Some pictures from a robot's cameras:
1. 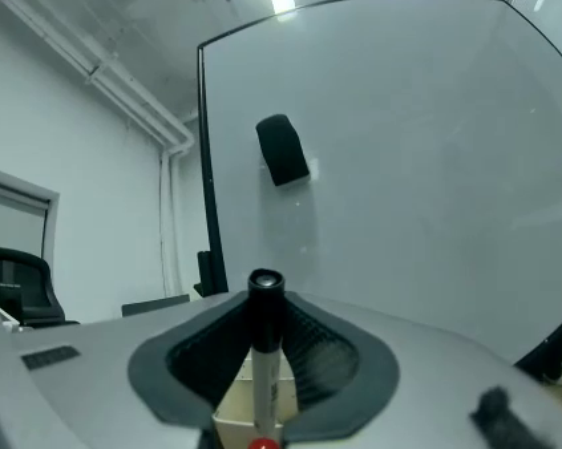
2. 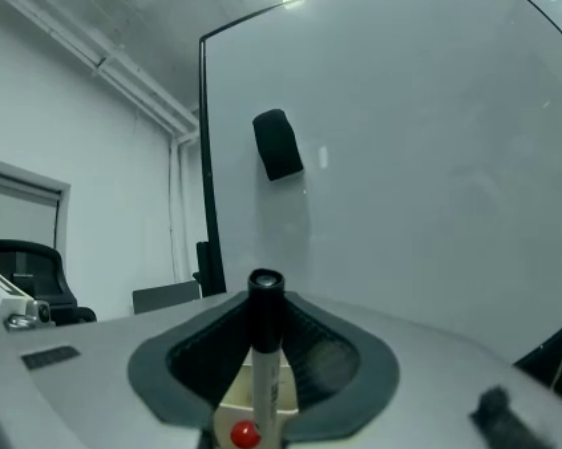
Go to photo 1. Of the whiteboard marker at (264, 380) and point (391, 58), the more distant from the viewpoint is point (391, 58).
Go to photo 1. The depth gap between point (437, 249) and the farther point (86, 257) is 86cm.
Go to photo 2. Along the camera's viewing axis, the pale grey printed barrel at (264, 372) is 11cm out.
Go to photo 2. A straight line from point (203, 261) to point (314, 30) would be 51cm long.
